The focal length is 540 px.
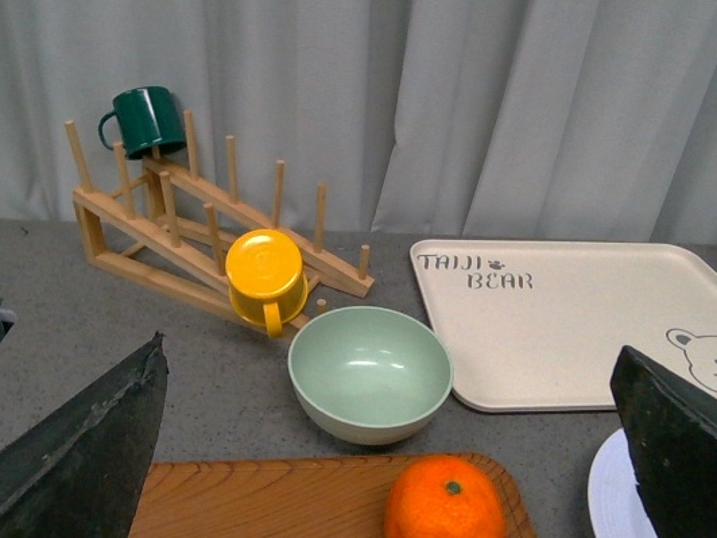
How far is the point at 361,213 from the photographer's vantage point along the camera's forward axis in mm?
726

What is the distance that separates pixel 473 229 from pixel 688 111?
29.3 centimetres

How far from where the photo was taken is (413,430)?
40.9 cm

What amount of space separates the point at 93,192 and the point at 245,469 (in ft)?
1.14

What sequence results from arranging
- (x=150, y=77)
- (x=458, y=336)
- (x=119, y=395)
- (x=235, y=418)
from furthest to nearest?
(x=150, y=77) → (x=458, y=336) → (x=235, y=418) → (x=119, y=395)

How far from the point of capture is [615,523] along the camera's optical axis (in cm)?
37.7

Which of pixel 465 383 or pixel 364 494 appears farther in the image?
pixel 465 383

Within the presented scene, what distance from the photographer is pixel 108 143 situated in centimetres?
64.6

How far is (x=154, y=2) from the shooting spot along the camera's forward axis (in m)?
0.58

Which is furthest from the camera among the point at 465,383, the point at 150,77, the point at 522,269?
the point at 522,269

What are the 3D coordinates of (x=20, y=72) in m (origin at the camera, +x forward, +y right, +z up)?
(0.614, -0.401, 0.234)

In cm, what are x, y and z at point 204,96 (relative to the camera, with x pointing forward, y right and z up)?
(62.6, -18.3, 20.4)

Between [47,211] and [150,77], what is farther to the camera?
[47,211]

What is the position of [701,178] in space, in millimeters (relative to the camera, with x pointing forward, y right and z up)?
(739, 463, 122)

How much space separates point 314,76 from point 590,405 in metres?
0.44

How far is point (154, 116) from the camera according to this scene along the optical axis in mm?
612

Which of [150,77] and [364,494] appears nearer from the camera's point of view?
[364,494]

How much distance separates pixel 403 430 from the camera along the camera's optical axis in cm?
40.1

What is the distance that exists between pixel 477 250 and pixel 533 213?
91mm

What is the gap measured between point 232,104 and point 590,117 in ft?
1.43

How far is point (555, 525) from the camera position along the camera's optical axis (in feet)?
1.33

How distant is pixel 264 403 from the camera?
0.47m

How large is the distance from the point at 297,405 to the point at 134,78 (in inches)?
16.87
